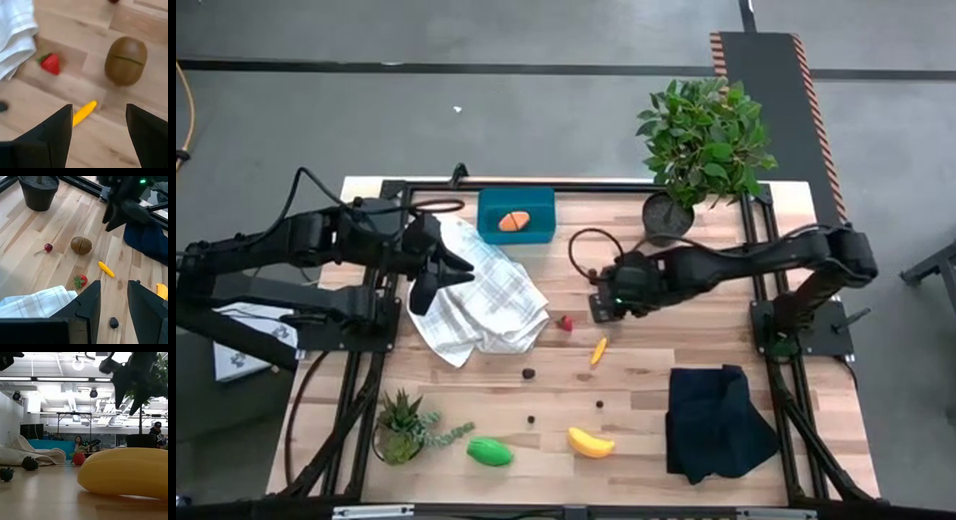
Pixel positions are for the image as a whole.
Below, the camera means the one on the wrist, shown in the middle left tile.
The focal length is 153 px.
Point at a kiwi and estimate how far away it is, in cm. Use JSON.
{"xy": [81, 245], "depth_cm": 45.6}
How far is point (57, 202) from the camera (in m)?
0.58
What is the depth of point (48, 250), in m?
0.44
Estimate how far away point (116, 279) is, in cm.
48.1
